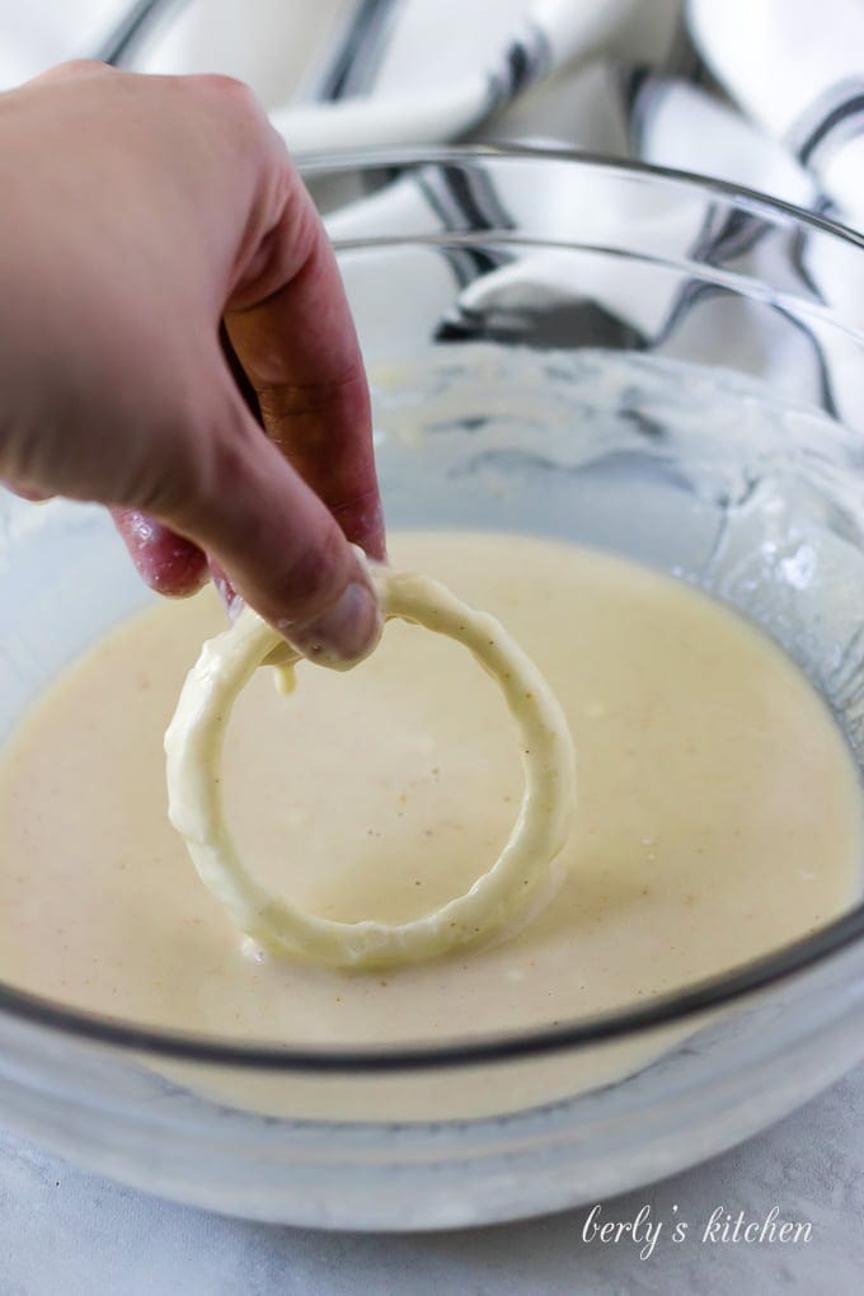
In this picture, how far from the camera is the batter-coated onion ring near [371, 937]?
Answer: ~473 millimetres
What is the distance between the camera and the spot at pixel [59, 333]?
Answer: ~351 millimetres
Guess how far the spot at pixel [287, 848] is from the lens.
Answer: ~518 millimetres
